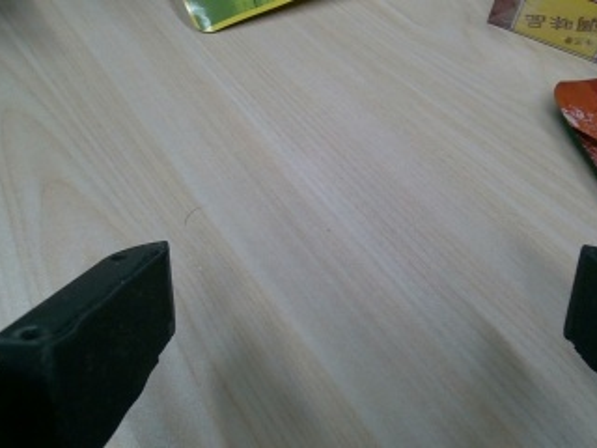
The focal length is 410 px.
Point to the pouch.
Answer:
[224,14]

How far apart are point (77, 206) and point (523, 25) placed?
0.191 meters

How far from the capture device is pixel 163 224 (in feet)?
0.442

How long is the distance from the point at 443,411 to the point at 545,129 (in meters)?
0.109

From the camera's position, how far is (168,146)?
151 mm

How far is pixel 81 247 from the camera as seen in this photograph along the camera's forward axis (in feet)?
0.436

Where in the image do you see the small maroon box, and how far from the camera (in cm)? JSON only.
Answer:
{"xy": [588, 21], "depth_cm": 15.2}

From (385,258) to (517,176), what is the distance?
2.25 inches

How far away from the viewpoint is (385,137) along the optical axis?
147 mm

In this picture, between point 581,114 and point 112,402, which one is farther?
point 581,114

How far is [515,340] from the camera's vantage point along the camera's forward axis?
10.8 centimetres

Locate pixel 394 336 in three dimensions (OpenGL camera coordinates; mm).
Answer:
(27, -31, -111)

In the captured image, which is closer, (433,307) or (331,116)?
(433,307)

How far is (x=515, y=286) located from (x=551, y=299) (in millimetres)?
10

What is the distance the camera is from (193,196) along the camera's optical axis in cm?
13.9

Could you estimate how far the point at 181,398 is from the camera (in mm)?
108

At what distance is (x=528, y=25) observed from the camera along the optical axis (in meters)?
0.167

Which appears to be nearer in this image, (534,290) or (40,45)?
(534,290)

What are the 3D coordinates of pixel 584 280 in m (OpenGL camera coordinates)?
(0.057, -0.011, -0.076)
